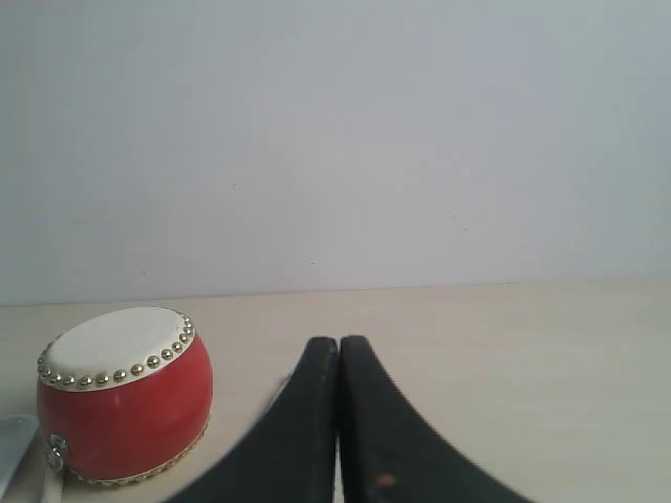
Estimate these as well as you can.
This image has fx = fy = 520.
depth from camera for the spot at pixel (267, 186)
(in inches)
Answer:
26.2 in.
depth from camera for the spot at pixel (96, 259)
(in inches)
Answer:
28.7 in.
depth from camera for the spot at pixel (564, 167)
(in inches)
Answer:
24.8 in.
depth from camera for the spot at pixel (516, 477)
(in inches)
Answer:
15.3 in.
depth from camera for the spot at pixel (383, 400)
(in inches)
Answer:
3.4 in.
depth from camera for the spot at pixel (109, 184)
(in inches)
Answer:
26.9 in.
